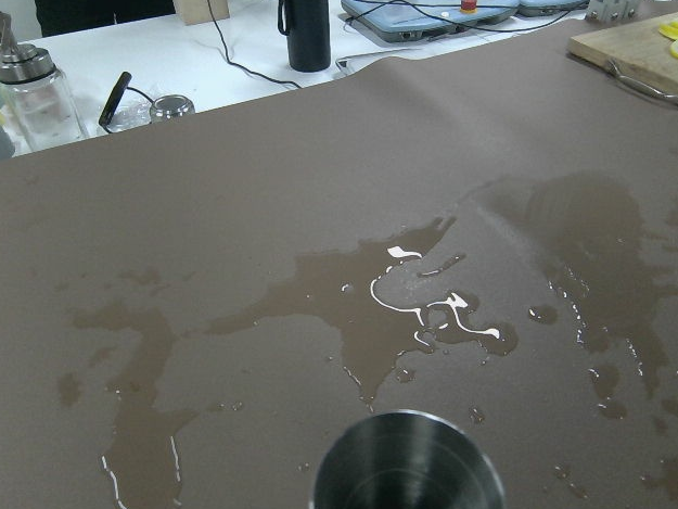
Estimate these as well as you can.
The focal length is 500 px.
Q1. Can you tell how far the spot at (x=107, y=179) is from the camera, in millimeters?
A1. Approx. 434 millimeters.

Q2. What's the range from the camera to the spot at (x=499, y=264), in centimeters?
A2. Approx. 34.6 centimeters.

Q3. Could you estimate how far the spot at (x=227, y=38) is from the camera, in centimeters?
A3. Approx. 96.9 centimeters.

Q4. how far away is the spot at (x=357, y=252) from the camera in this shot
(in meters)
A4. Approx. 0.358 meters.

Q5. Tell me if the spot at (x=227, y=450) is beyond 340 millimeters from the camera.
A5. No.

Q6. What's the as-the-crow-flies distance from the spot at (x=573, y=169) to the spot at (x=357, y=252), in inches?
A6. Approx. 8.2 inches.

